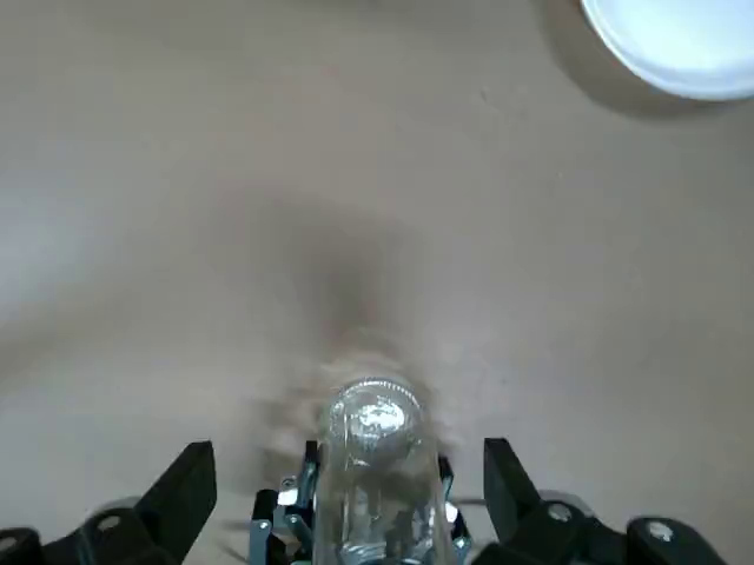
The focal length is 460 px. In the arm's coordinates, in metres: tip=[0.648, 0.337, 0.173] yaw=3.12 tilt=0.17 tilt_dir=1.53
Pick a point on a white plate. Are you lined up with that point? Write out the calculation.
White plate: pixel (683, 41)
Where the gripper would land: (367, 294)
Offset right in the image ≈ 0.188 m
Offset up in the image ≈ 0.155 m
Image right, in the arm's axes = (cos(yaw), sin(yaw)) = (cos(3.12), sin(3.12)) = (-1.000, 0.022)
Image up, in the arm's axes = (-sin(yaw), cos(yaw)) = (-0.022, -1.000)
Move = offset right × image right + offset up × image up = 0.188 × (-1.000, 0.022) + 0.155 × (-0.022, -1.000) = (-0.191, -0.151) m
Target = tip + move = (0.648, 0.337) + (-0.191, -0.151) = (0.457, 0.186) m
Length of the move = √((-0.191)² + (-0.151)²) = 0.243 m
Lined up (within 0.02 m)? 0.243 ≥ 0.02, so no
